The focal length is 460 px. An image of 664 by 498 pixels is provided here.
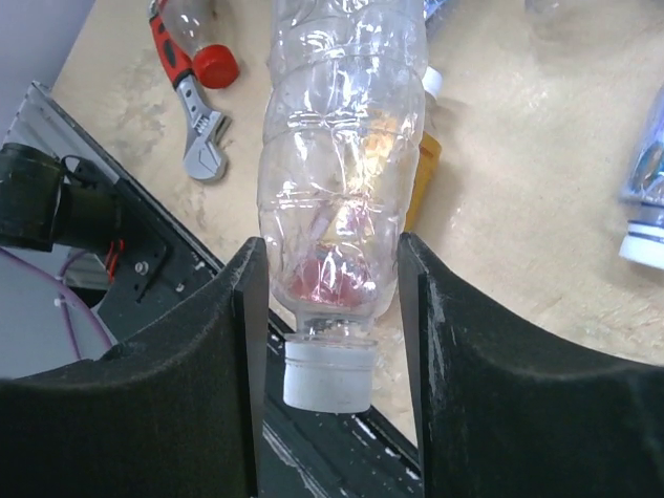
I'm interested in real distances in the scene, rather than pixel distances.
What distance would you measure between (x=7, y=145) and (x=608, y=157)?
468 mm

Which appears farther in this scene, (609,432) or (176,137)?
(176,137)

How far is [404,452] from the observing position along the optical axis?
31.5 centimetres

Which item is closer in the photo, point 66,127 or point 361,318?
point 361,318

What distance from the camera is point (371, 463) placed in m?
0.323

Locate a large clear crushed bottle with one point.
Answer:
(341, 133)

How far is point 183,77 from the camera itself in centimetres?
45.6

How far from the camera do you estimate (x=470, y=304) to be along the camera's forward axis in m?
0.087

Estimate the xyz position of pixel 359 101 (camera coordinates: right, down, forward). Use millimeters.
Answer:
(9, -48, 147)

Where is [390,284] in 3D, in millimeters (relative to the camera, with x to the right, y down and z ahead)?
(19, 12, 148)

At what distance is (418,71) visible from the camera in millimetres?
152

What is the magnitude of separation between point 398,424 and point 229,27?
420 millimetres

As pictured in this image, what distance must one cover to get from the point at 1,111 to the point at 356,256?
0.682m

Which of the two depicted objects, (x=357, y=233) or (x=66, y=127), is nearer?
(x=357, y=233)

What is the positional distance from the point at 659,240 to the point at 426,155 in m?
0.143

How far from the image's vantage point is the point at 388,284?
0.483 ft

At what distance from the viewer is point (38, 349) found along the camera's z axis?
1.727 ft

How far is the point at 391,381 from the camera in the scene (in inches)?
12.84
